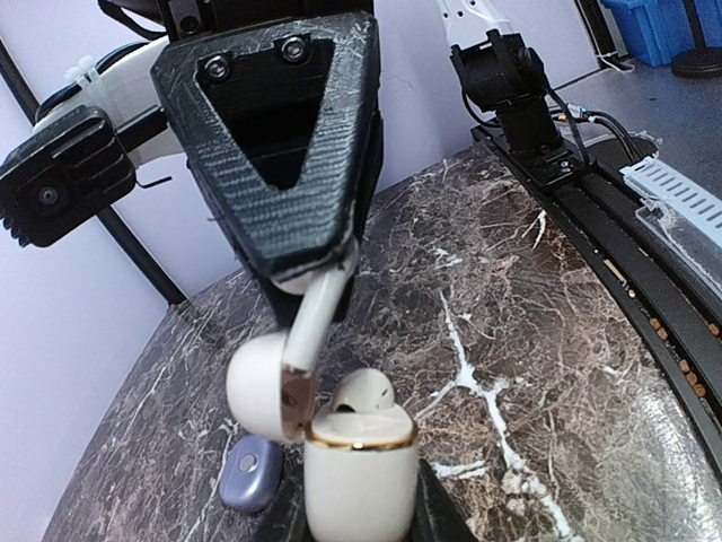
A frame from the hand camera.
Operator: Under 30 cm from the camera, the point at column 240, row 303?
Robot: No.
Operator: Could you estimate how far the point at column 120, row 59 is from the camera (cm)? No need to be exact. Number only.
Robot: 11
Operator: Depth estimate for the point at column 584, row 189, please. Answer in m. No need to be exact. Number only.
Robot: 0.32
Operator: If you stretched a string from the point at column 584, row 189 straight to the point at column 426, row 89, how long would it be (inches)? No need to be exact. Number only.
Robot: 14
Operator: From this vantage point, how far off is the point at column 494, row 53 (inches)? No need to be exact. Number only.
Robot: 13
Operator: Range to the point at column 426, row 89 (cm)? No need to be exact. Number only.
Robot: 58
